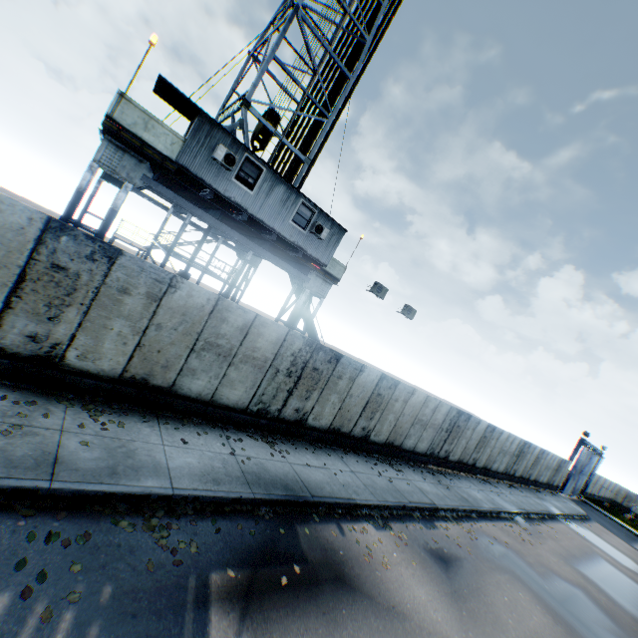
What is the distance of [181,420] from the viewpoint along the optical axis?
8.60 meters

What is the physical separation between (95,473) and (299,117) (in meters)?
20.6

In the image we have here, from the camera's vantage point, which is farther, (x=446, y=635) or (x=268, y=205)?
(x=268, y=205)

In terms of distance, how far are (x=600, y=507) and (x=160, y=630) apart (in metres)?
54.6

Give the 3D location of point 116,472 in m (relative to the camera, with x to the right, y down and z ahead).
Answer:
(-3.68, 2.78, 5.79)

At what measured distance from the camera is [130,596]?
4227 millimetres

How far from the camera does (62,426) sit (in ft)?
20.2

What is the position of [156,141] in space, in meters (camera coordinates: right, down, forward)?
(-4.91, -5.36, 9.61)

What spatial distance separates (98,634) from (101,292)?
229 inches

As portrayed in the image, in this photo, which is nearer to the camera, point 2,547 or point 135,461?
point 2,547

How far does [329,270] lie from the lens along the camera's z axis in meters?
15.8

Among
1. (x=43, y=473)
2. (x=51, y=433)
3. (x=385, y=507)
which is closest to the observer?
(x=43, y=473)

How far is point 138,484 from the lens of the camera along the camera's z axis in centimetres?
577

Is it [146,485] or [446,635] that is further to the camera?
[446,635]

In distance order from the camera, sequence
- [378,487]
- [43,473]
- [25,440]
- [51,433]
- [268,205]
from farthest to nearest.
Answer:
[268,205] > [378,487] > [51,433] > [25,440] > [43,473]

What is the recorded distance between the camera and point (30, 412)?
6082mm

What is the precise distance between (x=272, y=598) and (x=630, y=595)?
1966 cm

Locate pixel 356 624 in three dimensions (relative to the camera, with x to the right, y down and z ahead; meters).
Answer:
(0.66, 5.39, 5.63)

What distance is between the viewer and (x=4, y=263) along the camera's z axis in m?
6.05

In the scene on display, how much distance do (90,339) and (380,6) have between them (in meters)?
20.5

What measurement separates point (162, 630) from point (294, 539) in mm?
3223

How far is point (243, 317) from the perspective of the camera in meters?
8.94

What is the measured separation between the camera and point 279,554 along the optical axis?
622 cm
